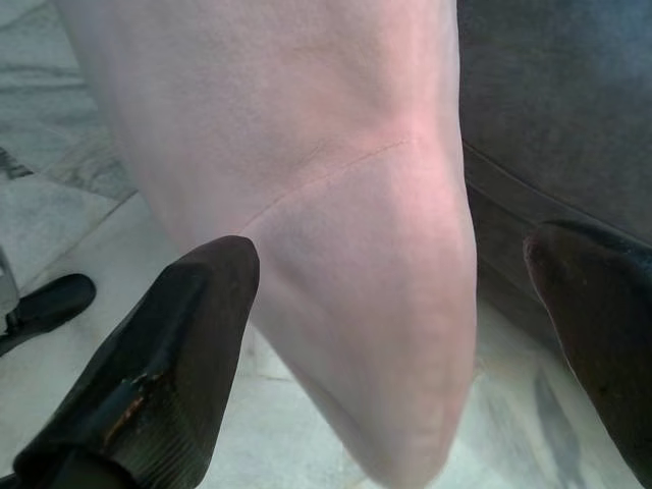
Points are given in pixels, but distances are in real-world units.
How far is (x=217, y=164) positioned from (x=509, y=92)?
1.438ft

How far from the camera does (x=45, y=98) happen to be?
80.5 cm

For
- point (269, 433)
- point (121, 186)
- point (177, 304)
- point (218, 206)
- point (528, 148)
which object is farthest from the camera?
point (121, 186)

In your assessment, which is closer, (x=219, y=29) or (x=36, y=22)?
(x=219, y=29)

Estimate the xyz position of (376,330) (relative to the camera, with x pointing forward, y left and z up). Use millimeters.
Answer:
(102, -12, -23)

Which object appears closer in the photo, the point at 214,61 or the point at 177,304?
the point at 177,304

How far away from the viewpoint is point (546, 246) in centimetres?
9.3

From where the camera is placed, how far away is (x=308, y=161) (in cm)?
11.5

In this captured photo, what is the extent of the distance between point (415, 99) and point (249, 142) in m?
0.046

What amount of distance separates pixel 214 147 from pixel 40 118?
2.851ft

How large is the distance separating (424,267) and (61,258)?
764 millimetres

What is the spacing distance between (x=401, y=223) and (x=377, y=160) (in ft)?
0.056

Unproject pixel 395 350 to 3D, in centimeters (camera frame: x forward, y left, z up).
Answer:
(10.2, -1.7, -2.8)

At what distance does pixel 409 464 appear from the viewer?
0.411 ft

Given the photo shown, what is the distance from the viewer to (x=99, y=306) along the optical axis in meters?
0.685

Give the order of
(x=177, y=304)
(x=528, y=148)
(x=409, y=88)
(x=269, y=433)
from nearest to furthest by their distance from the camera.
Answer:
(x=177, y=304) → (x=409, y=88) → (x=528, y=148) → (x=269, y=433)

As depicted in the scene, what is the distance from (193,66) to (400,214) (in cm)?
6.9

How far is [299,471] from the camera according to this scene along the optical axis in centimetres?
65.2

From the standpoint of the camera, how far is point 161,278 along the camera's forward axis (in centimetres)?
7.6

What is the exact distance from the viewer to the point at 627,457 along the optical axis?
0.080m

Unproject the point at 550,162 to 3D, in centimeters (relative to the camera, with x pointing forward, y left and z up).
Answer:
(47.2, -25.3, 8.3)

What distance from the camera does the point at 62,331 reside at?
0.657 m

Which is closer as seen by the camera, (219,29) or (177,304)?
(177,304)
